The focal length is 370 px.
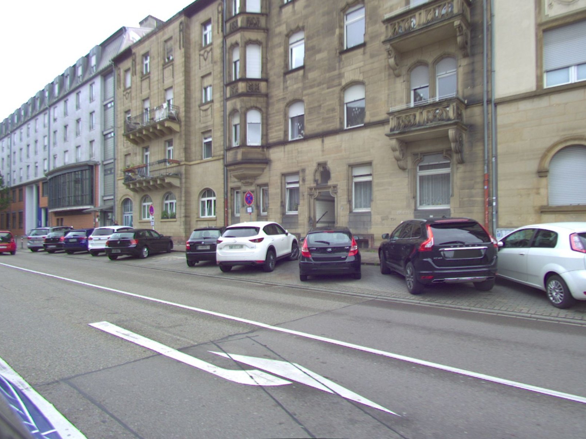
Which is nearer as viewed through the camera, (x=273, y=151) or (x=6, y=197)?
(x=273, y=151)

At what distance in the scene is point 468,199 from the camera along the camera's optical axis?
511 inches

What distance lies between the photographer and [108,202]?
34.5 meters

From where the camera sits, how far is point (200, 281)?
11.4m

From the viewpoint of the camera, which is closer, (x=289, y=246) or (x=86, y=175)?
(x=289, y=246)

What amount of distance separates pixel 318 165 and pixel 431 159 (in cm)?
554

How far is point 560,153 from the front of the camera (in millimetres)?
11339

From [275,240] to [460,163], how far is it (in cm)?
723

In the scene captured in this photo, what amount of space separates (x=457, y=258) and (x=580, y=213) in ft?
21.4

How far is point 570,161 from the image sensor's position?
11173mm

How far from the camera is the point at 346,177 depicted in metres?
16.6

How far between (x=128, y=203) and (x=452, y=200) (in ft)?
87.3

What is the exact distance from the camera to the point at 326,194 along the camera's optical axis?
62.4 feet

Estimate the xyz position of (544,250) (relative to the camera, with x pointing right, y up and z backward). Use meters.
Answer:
(4.84, -0.59, -6.84)

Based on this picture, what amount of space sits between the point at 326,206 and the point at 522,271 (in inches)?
469

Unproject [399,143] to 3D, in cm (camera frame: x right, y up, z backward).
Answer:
(415, 287, -1407)

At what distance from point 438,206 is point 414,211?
3.07 ft

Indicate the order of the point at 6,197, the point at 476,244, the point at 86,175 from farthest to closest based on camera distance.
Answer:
the point at 6,197, the point at 86,175, the point at 476,244

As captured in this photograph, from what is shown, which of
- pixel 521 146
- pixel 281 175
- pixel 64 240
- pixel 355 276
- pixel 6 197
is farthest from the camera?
pixel 6 197

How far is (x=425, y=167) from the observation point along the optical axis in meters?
14.9

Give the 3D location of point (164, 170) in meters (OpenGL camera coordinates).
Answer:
(-9.11, 3.38, -26.45)

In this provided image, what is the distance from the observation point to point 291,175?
1906 centimetres

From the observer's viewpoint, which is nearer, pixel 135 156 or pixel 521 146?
pixel 521 146
